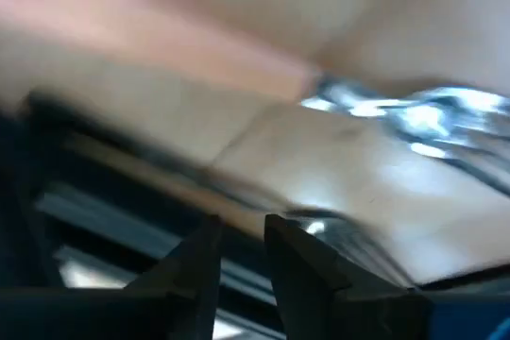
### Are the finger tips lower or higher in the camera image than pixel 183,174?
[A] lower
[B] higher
[A] lower

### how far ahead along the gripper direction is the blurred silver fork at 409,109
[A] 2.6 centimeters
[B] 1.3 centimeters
[B] 1.3 centimeters

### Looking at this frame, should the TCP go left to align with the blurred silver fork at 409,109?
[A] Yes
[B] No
[B] No

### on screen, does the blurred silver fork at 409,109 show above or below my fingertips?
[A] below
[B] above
[B] above

